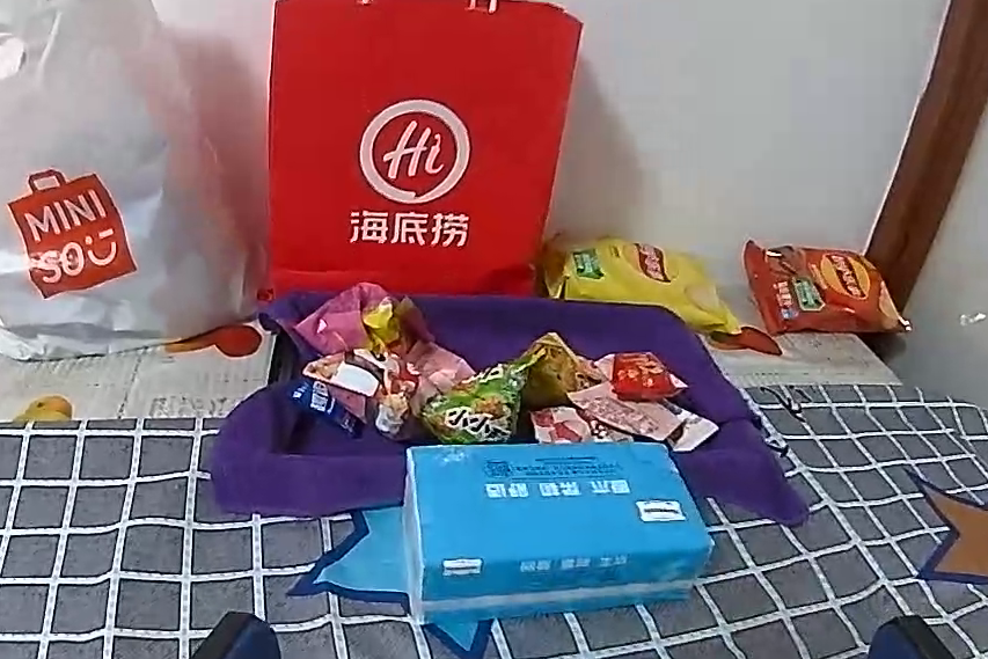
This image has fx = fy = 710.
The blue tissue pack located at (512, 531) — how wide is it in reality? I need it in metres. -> 0.093 metres.
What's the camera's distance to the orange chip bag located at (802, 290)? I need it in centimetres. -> 73.5 centimetres.
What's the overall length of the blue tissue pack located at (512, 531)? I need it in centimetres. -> 16.1 centimetres.
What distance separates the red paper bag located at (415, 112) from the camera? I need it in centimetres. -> 49.3 centimetres.
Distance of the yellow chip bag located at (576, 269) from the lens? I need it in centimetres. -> 64.1 centimetres.
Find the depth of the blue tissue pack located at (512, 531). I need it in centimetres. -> 35.5 centimetres.
